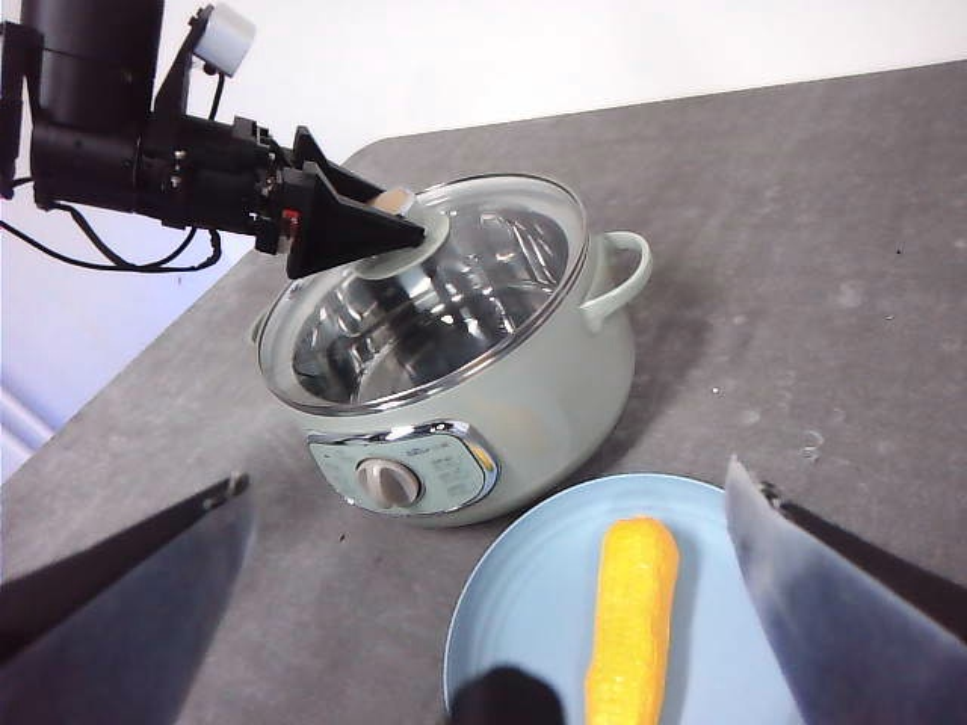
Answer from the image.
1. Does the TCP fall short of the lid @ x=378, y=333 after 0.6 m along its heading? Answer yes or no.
No.
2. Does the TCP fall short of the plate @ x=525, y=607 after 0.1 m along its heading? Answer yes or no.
Yes.
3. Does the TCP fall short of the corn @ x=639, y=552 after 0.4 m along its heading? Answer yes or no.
No.
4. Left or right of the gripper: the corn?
Right.
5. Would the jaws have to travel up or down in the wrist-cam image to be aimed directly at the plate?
Down.
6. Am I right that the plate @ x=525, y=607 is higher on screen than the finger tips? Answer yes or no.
No.
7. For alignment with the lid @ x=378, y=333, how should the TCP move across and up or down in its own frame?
0.091 m left / 0.102 m down.
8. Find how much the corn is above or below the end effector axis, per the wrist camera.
0.151 m down.
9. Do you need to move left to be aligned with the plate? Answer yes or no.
No.
